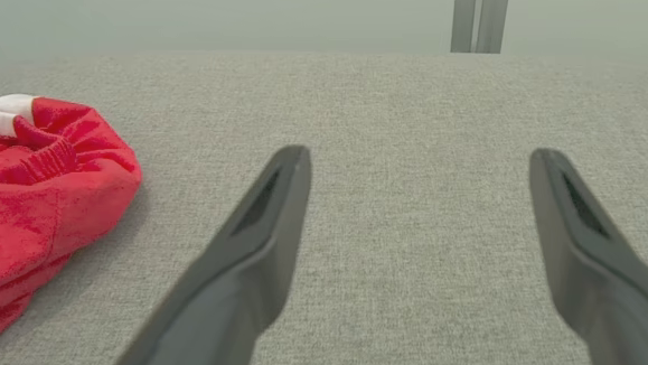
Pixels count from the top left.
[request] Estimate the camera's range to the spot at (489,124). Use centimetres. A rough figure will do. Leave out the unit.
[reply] 37
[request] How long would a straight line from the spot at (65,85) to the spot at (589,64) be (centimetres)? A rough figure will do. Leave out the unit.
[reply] 45
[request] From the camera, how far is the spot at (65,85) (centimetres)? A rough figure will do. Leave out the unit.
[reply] 46
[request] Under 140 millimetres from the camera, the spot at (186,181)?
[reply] no
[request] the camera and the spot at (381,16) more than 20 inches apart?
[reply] yes
